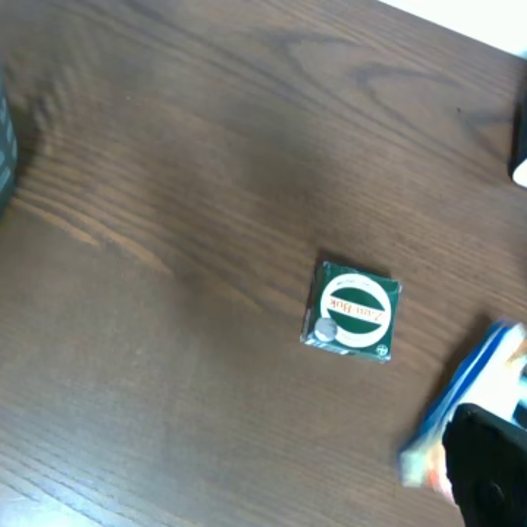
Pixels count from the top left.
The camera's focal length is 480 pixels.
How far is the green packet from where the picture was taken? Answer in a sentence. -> The estimated depth of the green packet from the camera is 0.359 m.
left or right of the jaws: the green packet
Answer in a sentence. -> The lateral correction needed for the green packet is to the right.
